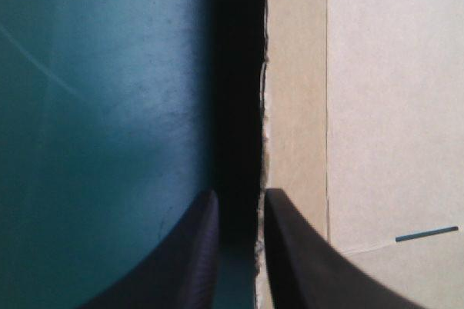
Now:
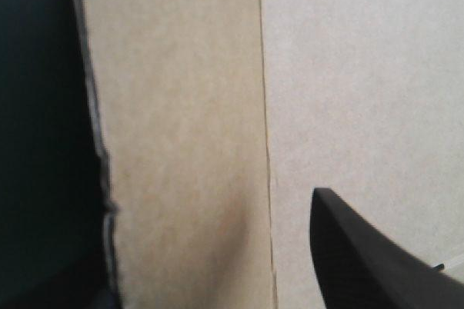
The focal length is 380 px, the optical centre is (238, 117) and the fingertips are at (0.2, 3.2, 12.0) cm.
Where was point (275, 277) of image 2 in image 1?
[328, 202]
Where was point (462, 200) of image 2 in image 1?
out of view
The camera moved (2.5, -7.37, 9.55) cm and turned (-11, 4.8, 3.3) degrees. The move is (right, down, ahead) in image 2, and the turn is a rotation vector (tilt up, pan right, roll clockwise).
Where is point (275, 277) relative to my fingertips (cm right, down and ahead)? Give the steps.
Match in image 1: (328, 202)
Lens distortion: small
With the camera's turn undone = (328, 202) rotated by (11, -4.8, -3.3) degrees = (296, 123)
Disparity in y = 123 − 277 = -154 px
Pixels from centre = 123 − 117 = 6 px
Depth = (focal length × move down − pixels from centre × move ahead) ÷ disparity = (380 × (-7.37) − 6 × 9.55) ÷ (-154) = (-2800.6 − 57.3) ÷ (-154) = -2857.9 ÷ (-154) = 18.6 cm
Right of the camera = (x − centre x) × depth ÷ focal length = (275 − 238) × 18.6 ÷ 380 = 1.8 cm
Down from the camera = (y − centre y) × depth ÷ focal length = (277 − 117) × 18.6 ÷ 380 = 7.8 cm
Offset = (right, down, depth) − fingertips = (1.8, 7.8, 18.6) − (0.2, 3.2, 12.0) = (1.6, 4.6, 6.6) cm
Between the fingers? no
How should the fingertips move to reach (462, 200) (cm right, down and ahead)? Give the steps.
Match in image 1: out of view, so can't triangulate
Depth by eye ≈ 23.4 cm
Right of the camera ≈ 13.6 cm
Down from the camera ≈ 5.0 cm
Offset = (right, down, depth) − fingertips = (13.6, 5.0, 23.4) − (0.2, 3.2, 12.0) = (13.4, 1.8, 11.4) cm
Between the fingers? no
